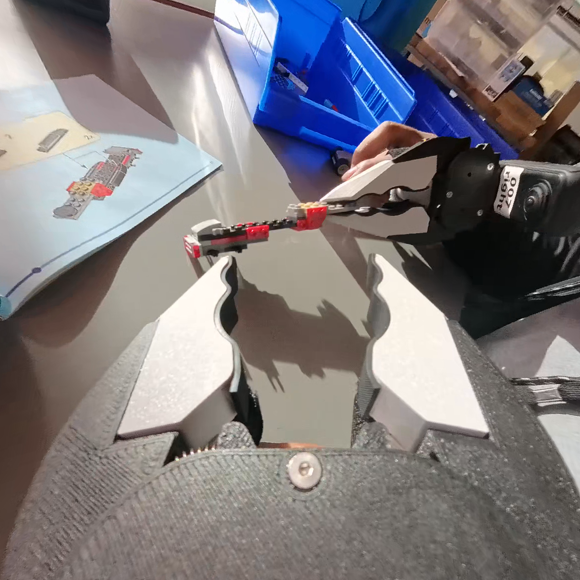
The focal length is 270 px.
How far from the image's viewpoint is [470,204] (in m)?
0.241

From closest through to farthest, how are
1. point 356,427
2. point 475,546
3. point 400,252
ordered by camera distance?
point 475,546 → point 356,427 → point 400,252

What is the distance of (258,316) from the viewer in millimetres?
191

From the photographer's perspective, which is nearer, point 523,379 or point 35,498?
point 35,498

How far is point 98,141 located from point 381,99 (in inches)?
14.83

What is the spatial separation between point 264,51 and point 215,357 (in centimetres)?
33.1

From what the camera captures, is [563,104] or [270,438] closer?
[270,438]

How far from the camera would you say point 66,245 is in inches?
6.07

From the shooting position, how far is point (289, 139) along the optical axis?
35.3 cm

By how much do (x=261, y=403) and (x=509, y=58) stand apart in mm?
1905

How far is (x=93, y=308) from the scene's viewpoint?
0.149 m

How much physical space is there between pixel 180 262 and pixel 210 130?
0.172m

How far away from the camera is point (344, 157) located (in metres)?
0.351

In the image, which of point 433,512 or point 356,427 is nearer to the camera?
point 433,512

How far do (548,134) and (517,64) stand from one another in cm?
39.4

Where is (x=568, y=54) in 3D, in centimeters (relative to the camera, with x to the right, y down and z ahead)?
(473.1, -399.2, 432.8)

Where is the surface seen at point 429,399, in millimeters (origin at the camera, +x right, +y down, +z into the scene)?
(34, 27, 65)

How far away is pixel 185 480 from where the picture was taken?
5.1cm

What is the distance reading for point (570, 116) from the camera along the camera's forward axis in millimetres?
4504

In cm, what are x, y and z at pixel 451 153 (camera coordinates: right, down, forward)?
(13.6, -11.5, 22.1)

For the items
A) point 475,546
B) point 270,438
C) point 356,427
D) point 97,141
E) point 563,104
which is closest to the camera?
point 475,546

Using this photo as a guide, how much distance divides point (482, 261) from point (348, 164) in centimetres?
22.4

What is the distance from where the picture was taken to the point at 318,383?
7.29 inches
